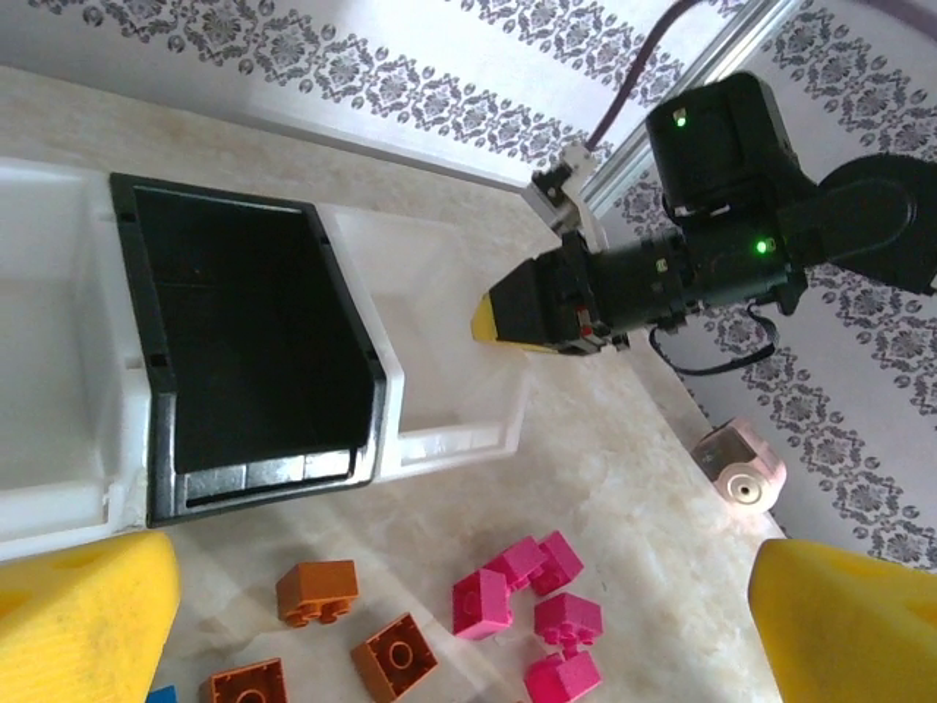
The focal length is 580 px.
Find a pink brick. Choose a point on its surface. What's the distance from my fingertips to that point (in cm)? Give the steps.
Where the fingertips would meet: pixel (463, 566), depth ~ 9.4 cm
Pink brick: pixel (479, 596), depth ~ 33.4 cm
Forward = object depth - fingertip depth = 33.4 - 9.4 = 24.0 cm
Right of the fingertips ~ 1.1 cm
Down from the fingertips ~ 10.5 cm
Distance = sqrt(forward**2 + right**2 + down**2) = sqrt(24.0**2 + 1.1**2 + 10.5**2) = 26.2 cm
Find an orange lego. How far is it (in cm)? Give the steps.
Pixel: (316, 589)
Edge pixels: (277, 597), (357, 590)
Size in pixels = sqrt((357 - 277)**2 + (597 - 590)**2) = 80 px
Actual size ~ 4.2 cm
Depth = focal length * actual size / size in pixels = 580 * 4.2 / 80 = 30.4 cm
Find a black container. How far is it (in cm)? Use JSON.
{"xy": [265, 372], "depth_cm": 37.8}
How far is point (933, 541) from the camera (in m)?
0.601
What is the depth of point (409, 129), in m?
0.656
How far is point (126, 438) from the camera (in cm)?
24.2
